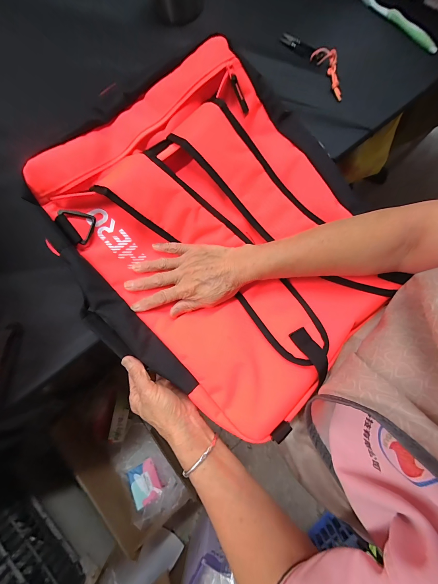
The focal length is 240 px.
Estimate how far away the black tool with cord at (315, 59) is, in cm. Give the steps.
Opposite edges: (280, 36), (342, 99)
Physical span ~ 16.5 cm
Span in the image = sqrt((342 - 280)**2 + (99 - 36)**2) = 88 px
Depth = focal length * physical span / span in the image = 240 * 16.5 / 88 = 45.0 cm
